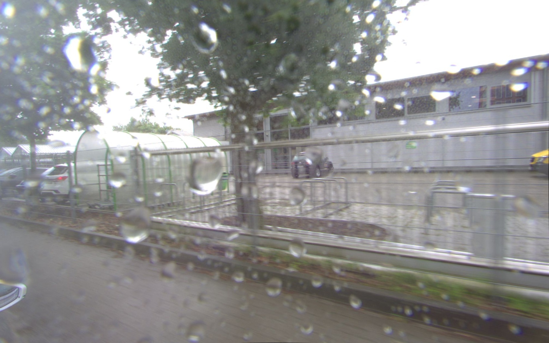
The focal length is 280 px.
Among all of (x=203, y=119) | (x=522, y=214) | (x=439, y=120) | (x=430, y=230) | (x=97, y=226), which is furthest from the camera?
(x=203, y=119)

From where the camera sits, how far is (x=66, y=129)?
10660 millimetres

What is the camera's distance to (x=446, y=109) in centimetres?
1994

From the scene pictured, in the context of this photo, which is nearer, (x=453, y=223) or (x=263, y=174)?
(x=263, y=174)

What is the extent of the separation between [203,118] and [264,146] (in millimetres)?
30681

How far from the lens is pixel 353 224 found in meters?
5.54

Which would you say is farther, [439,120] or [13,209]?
[439,120]

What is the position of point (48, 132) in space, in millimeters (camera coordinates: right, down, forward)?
(-7224, -1363, 8970)

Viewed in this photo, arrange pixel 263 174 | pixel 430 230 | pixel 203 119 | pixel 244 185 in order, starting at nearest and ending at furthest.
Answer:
1. pixel 263 174
2. pixel 244 185
3. pixel 430 230
4. pixel 203 119

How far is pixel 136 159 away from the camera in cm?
492

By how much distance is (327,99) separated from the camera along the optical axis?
3.58m

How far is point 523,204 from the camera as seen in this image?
235 cm

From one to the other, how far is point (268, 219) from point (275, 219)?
17cm

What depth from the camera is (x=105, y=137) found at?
821 cm

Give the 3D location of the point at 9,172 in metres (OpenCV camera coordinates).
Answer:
(-7.59, -0.11, 8.02)

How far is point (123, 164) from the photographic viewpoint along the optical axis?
836cm

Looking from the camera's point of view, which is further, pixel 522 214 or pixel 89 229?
pixel 89 229

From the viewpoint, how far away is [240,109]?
169 inches

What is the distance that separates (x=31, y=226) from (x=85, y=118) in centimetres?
380

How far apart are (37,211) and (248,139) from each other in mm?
8215

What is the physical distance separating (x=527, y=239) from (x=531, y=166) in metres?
3.79

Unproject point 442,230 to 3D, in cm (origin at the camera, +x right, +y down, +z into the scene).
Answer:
(329, 101, 552)

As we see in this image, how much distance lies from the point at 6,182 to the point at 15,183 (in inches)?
35.2
